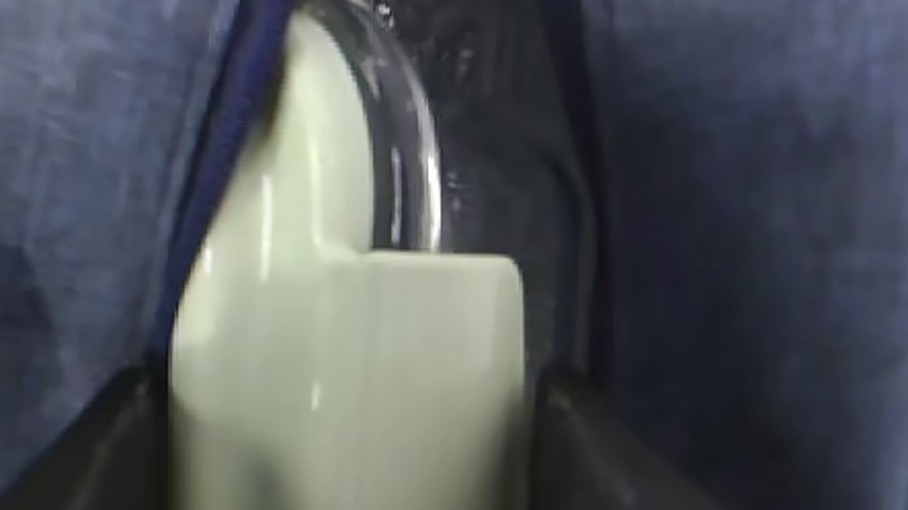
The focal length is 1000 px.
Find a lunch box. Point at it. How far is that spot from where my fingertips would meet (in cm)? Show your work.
Where the fingertips would meet: pixel (341, 435), depth ≈ 12.1 cm
Lunch box: pixel (347, 447), depth ≈ 9.8 cm
Ahead = object depth − fingertip depth = 9.8 − 12.1 = -2.3 cm
Right of the fingertips ≈ 0.1 cm
Down from the fingertips ≈ -0.4 cm
Total distance = √(ahead² + right² + down²) = √((-2.3)² + 0.1² + (-0.4)²) = 2.3 cm
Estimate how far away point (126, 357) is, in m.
0.13
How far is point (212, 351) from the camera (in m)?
0.11
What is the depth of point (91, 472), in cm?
9.1
